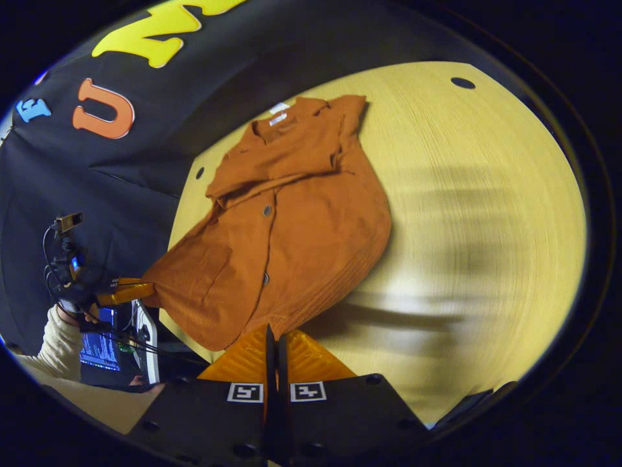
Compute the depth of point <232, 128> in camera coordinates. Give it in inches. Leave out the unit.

23.2

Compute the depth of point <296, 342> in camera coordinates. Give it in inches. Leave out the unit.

4.2

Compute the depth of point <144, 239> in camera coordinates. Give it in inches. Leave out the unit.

33.7

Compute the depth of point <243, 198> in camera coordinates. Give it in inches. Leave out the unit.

16.4

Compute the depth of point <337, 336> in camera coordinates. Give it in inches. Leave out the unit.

9.6

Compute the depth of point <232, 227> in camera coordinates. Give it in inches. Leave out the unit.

16.2

